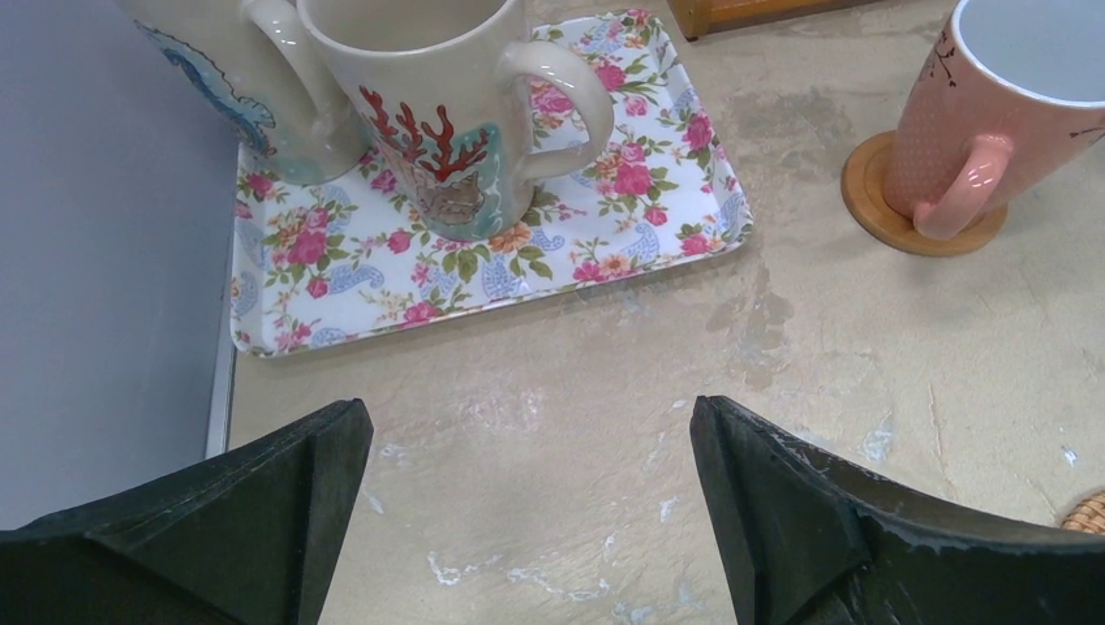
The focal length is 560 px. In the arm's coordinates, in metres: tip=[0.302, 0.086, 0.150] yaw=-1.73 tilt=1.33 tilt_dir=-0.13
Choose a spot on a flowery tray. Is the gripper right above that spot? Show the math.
Flowery tray: at (347, 276)
Where the gripper would land: (567, 506)
Offset right in the picture ≈ -0.129 m
Offset up in the picture ≈ 0.129 m
Picture right, in the arm's axes = (cos(yaw), sin(yaw)) = (cos(-1.73), sin(-1.73)) = (-0.159, -0.987)
Picture up, in the arm's axes = (-sin(yaw), cos(yaw)) = (0.987, -0.159)
Move = offset right × picture right + offset up × picture up = -0.129 × (-0.159, -0.987) + 0.129 × (0.987, -0.159) = (0.148, 0.107) m
New position = tip + move = (0.302, 0.086) + (0.148, 0.107) = (0.450, 0.193) m
Distance to move = √(0.148² + 0.107²) = 0.183 m
Lined up (within 0.02 m)? 0.183 ≥ 0.02, so no
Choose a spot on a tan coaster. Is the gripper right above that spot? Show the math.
Tan coaster: at (888, 227)
Where the gripper would land: (567, 506)
Offset right in the picture ≈ 0.183 m
Offset up in the picture ≈ 0.148 m
Picture right, in the arm's axes = (cos(yaw), sin(yaw)) = (cos(-1.73), sin(-1.73)) = (-0.159, -0.987)
Picture up, in the arm's axes = (-sin(yaw), cos(yaw)) = (0.987, -0.159)
Move = offset right × picture right + offset up × picture up = 0.183 × (-0.159, -0.987) + 0.148 × (0.987, -0.159) = (0.117, -0.204) m
New position = tip + move = (0.302, 0.086) + (0.117, -0.204) = (0.419, -0.118) m
Distance to move = √(0.117² + (-0.204)²) = 0.235 m
Lined up (within 0.02 m)? 0.235 ≥ 0.02, so no
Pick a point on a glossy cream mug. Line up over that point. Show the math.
Glossy cream mug: at (431, 59)
Where the gripper would land: (567, 506)
Offset right in the picture ≈ -0.041 m
Offset up in the picture ≈ 0.135 m
Picture right, in the arm's axes = (cos(yaw), sin(yaw)) = (cos(-1.73), sin(-1.73)) = (-0.159, -0.987)
Picture up, in the arm's axes = (-sin(yaw), cos(yaw)) = (0.987, -0.159)
Move = offset right × picture right + offset up × picture up = -0.041 × (-0.159, -0.987) + 0.135 × (0.987, -0.159) = (0.140, 0.019) m
New position = tip + move = (0.302, 0.086) + (0.140, 0.019) = (0.442, 0.105) m
Distance to move = √(0.140² + 0.019²) = 0.141 m
Lined up before moving (within 0.02 m)? 0.141 ≥ 0.02, so no
